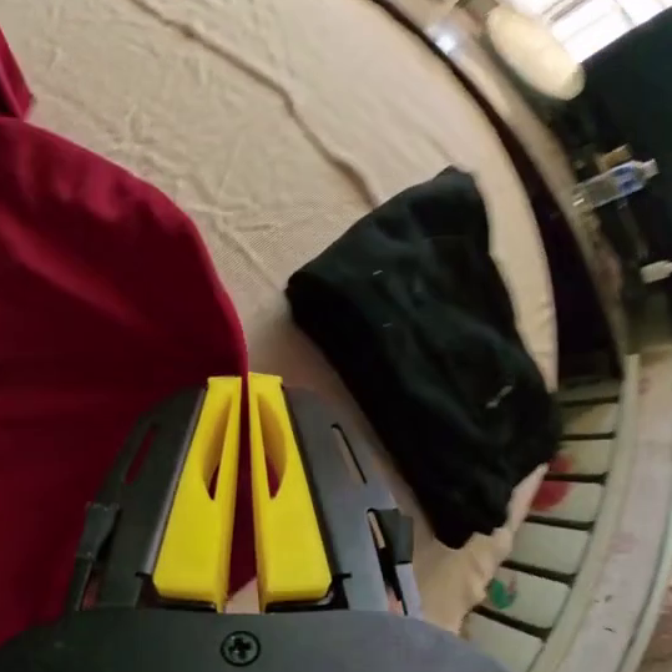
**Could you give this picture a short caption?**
Yellow-tipped gripper handling fabric on a bed-like surface

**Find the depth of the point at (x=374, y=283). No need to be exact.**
25 centimeters

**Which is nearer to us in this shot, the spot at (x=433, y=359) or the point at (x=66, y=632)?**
the point at (x=66, y=632)

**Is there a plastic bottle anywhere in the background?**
Yes, a clear plastic bottle is visible at the upper right.

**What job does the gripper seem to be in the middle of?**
Folding or moving clothes

